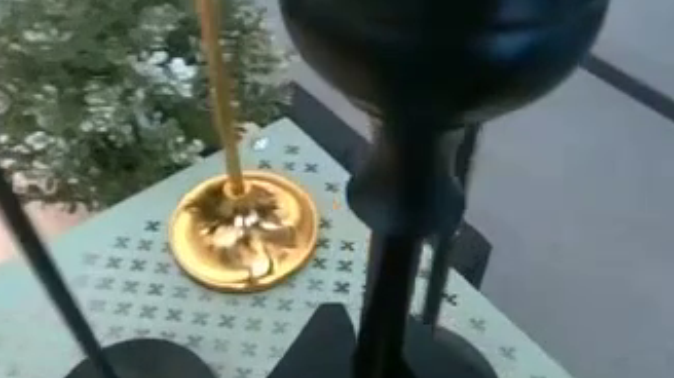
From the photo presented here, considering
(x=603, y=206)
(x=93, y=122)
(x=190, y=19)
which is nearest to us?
(x=93, y=122)

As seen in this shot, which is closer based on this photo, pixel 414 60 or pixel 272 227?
pixel 414 60

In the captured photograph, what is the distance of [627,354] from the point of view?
1.269 meters

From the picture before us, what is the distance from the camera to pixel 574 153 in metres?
1.639

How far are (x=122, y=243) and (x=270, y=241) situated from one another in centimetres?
6.8

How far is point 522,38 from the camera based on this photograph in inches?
2.59

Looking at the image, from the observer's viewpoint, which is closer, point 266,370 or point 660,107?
point 266,370

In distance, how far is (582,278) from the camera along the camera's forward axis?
138.6 cm

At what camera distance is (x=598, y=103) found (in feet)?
5.787

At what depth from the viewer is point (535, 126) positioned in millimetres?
1702

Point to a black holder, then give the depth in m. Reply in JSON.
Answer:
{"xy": [379, 290], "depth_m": 0.084}

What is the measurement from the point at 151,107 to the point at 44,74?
5.6 centimetres

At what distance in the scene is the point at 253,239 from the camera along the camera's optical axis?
0.286 metres

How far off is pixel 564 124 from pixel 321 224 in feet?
5.005

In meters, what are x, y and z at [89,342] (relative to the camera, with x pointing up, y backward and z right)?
(-0.044, -0.187, -0.071)

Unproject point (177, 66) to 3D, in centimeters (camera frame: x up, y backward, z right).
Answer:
(5.7, -31.4, -7.5)

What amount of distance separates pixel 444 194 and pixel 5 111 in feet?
1.052

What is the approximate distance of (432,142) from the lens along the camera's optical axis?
0.074 meters
